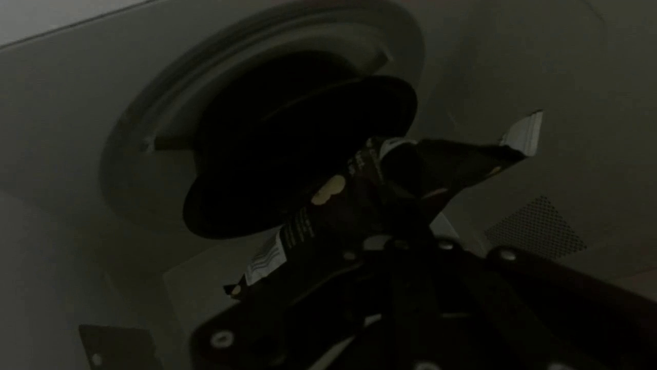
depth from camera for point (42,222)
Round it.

About 24 cm.

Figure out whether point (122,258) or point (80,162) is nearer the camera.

Point (80,162) is nearer.

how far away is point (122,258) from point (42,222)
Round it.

Close to 12 cm.

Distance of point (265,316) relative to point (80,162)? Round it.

19 cm or so.

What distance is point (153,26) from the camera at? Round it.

It's 17 cm away.

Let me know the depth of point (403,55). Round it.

Around 31 cm.

